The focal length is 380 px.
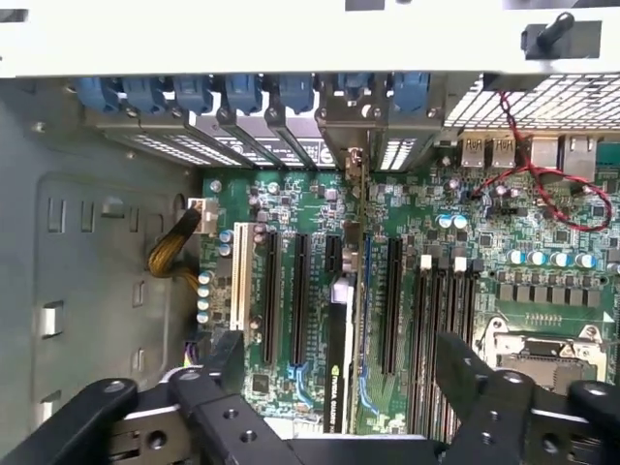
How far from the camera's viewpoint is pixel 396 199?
0.26m

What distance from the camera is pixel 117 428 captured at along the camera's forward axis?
0.08 meters

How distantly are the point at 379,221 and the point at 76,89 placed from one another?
18.2 centimetres

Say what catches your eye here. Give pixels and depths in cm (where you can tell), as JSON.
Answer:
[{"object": "green motherboard", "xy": [292, 203], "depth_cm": 26.5}, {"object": "CPU socket", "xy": [542, 339], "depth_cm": 23.6}, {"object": "green logo", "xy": [335, 371], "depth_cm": 19.9}, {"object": "gpu", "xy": [348, 243]}]

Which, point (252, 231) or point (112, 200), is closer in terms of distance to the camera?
point (112, 200)

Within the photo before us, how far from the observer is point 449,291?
0.813 ft

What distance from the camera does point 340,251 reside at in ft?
0.84

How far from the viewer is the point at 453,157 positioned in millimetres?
246

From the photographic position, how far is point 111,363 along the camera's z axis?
196mm

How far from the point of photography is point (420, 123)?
5.71 inches

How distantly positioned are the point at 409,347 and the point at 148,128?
0.20m

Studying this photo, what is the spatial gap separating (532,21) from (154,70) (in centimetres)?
10.9

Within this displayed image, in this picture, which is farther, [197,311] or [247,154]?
[197,311]

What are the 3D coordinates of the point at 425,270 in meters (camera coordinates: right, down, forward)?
(0.074, 0.021, 0.241)

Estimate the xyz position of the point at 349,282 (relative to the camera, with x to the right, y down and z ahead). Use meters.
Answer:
(0.021, 0.024, 0.204)

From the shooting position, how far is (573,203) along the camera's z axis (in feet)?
0.79

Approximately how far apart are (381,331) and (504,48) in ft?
0.63

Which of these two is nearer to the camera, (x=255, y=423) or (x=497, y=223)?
(x=255, y=423)
